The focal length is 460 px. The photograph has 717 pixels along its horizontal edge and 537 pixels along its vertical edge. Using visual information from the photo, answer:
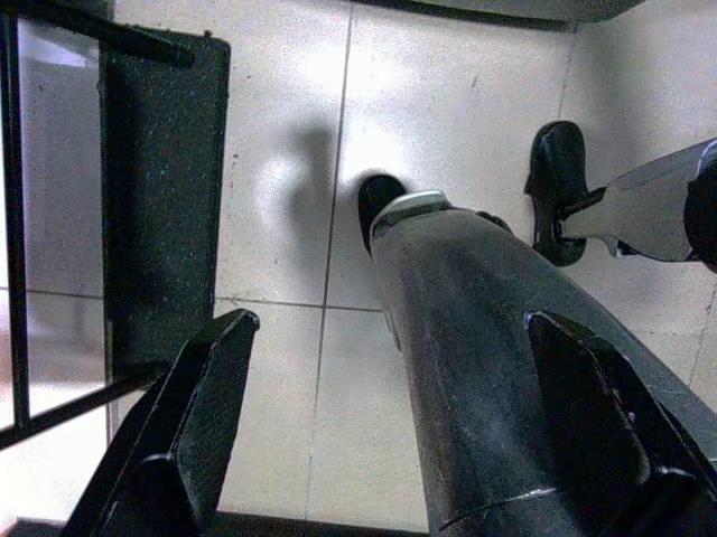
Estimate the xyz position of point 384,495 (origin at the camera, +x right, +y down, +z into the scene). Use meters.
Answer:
(0.033, 0.340, 0.680)

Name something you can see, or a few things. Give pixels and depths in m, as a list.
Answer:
- pale tiled floor (281, 168): 0.578 m

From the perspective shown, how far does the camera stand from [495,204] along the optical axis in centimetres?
58.8

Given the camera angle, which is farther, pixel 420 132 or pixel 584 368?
pixel 420 132

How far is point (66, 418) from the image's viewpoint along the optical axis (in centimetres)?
49.5

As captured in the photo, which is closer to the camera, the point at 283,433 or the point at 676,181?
the point at 676,181

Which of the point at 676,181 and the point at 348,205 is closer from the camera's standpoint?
the point at 676,181

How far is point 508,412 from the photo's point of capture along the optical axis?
0.352 ft

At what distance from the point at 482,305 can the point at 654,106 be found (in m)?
0.589

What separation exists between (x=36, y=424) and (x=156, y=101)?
1.246ft

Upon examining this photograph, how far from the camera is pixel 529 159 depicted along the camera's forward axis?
58.1cm

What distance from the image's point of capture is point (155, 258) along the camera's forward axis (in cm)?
57.7

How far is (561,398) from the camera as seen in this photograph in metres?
0.092

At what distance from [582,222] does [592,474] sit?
484mm

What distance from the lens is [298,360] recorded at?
63.7 centimetres

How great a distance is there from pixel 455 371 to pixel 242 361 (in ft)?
0.182

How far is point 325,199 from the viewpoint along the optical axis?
0.588 m

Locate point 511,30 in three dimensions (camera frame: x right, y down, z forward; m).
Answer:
(0.181, -0.289, 0.553)
